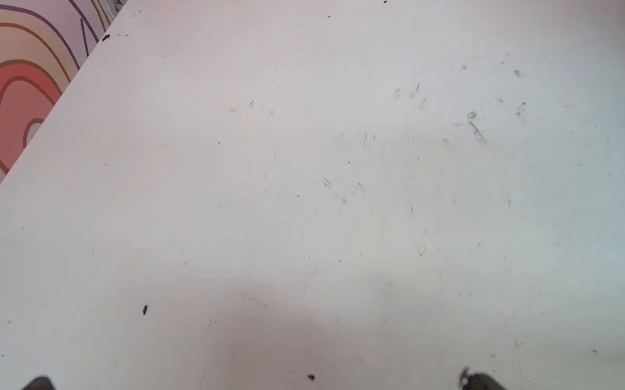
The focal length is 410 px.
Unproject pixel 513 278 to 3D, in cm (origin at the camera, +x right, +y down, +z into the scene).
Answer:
(8.4, 3.2, 19.2)

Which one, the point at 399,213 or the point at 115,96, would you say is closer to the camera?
the point at 399,213

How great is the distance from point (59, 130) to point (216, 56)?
131 mm

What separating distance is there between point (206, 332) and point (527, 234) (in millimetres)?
152

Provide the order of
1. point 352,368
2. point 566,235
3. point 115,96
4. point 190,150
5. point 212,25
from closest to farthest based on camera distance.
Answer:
point 352,368 → point 566,235 → point 190,150 → point 115,96 → point 212,25

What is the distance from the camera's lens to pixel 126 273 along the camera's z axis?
211mm

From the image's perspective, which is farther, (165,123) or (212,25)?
(212,25)

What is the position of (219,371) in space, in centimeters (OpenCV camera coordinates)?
(-4.1, 7.1, 18.0)

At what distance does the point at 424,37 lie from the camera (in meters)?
0.296

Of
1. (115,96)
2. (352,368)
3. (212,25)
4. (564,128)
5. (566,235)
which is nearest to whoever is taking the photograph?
(352,368)

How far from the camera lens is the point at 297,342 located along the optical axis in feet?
0.603

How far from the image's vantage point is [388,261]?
0.202m

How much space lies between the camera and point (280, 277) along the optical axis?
0.202 m

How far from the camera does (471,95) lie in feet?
0.845

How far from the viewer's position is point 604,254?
0.194 m

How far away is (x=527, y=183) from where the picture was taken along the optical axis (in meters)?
0.218

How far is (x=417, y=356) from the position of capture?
0.177 metres

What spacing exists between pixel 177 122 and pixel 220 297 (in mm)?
131

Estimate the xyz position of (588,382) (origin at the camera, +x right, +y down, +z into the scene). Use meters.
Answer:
(0.097, 0.062, 0.167)

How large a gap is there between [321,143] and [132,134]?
0.133m

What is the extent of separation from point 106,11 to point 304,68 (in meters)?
0.293
